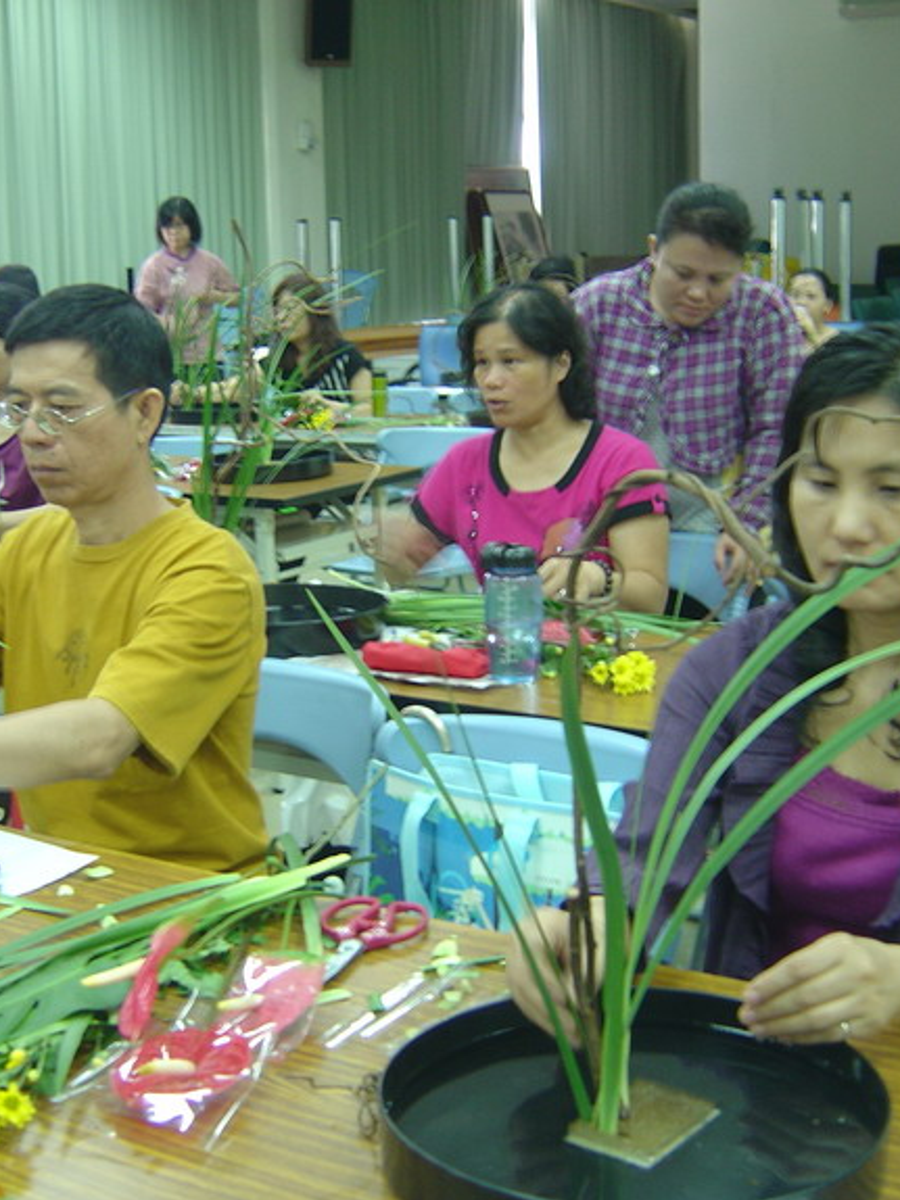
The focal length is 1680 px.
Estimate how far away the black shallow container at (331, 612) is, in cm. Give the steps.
Opposite edges: (266, 617), (384, 612)
True span across the line of sight ≈ 19.7 cm
Apparent span = sqrt((384 - 266)^2 + (617 - 612)^2) = 118 px
Depth = focal length * true span / apparent span = 1680 * 19.7 / 118 = 280.5 cm
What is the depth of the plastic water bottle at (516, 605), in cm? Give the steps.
Opposite edges: (510, 544), (516, 683)
True span across the line of sight ≈ 21.7 cm
Apparent span = sqrt((516 - 510)^2 + (683 - 544)^2) = 139 px
Depth = focal length * true span / apparent span = 1680 * 21.7 / 139 = 262.3 cm
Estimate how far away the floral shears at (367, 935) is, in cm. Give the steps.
Opposite edges: (323, 969), (429, 915)
True span across the line of sight ≈ 11.0 cm
Apparent span = sqrt((429 - 323)^2 + (969 - 915)^2) = 119 px
Depth = focal length * true span / apparent span = 1680 * 11.0 / 119 = 155.3 cm
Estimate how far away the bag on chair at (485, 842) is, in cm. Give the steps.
Opposite edges: (369, 842), (575, 842)
True span across the line of sight ≈ 22.5 cm
Apparent span = 575 - 369 = 206 px
Depth = focal length * true span / apparent span = 1680 * 22.5 / 206 = 183.5 cm
